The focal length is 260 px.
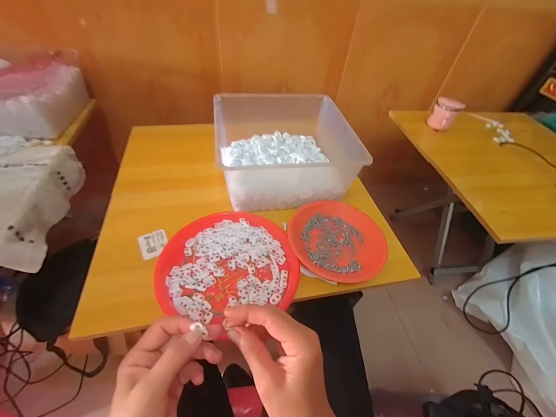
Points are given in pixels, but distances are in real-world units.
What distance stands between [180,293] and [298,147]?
45.6 cm

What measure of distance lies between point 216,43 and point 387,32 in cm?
56.3

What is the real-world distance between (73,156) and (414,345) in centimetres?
117.1

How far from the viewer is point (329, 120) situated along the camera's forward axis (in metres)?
0.640

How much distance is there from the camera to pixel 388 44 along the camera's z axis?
88.8 cm

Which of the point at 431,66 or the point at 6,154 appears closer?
the point at 6,154

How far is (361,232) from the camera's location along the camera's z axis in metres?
0.546

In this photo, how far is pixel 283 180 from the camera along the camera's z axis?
0.579 meters

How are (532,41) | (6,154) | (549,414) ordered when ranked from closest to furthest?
(6,154), (549,414), (532,41)

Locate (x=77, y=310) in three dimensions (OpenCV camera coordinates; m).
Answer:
(-0.308, 0.157, 0.393)

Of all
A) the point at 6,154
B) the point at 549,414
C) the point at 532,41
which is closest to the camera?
the point at 6,154

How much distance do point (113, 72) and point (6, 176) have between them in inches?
17.39

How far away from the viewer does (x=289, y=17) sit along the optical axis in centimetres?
79.7

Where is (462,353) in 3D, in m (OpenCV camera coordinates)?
(0.612, 0.482, 0.851)

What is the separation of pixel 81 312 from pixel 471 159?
1.127 meters

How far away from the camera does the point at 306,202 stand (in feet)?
1.882

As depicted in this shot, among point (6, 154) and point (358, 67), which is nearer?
point (6, 154)

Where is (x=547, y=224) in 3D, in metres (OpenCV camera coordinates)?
(0.732, 0.044, 0.696)

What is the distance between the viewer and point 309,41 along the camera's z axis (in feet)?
2.747

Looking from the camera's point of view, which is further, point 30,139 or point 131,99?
point 131,99

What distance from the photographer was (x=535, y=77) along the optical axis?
98.5 centimetres

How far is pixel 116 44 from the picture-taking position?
76.0 centimetres

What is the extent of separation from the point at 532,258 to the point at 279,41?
1.119 metres
